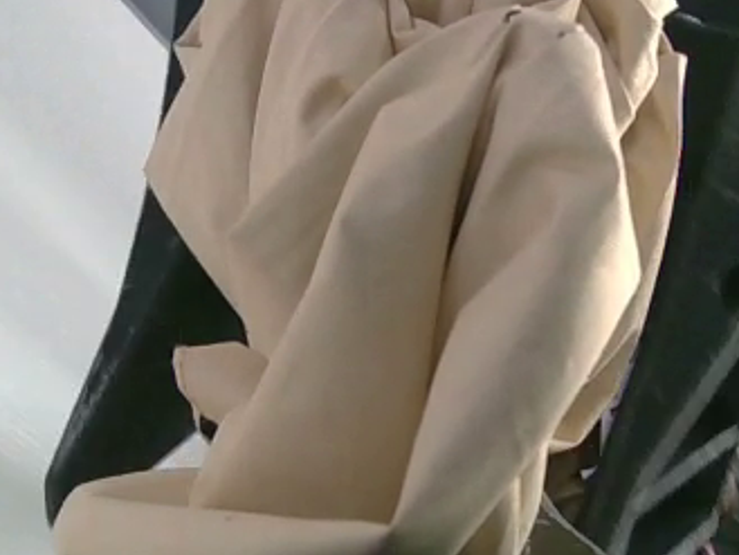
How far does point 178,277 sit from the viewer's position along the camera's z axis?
17.9 centimetres

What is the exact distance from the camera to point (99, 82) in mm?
648

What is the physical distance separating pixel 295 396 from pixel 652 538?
115 mm

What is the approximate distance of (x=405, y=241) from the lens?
9.8 centimetres

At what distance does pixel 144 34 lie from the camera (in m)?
0.717

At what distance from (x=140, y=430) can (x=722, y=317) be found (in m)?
0.115

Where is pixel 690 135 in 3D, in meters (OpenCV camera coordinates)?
(0.062, -0.027, 0.166)

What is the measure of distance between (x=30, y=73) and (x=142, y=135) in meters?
0.085

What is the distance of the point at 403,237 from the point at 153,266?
0.097 meters

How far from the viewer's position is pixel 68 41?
2.103 feet

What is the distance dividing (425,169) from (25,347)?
444 millimetres

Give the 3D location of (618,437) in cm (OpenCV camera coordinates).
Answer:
(4.4, 2.8, 14.9)

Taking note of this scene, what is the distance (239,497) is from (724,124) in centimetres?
11.8

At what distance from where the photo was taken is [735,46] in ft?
0.537

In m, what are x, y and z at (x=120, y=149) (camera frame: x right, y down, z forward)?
(-0.170, -0.087, 0.631)

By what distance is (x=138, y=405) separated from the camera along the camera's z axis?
17.6 cm

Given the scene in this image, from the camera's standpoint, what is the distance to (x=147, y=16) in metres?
0.794

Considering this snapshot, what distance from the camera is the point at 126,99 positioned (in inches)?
25.99
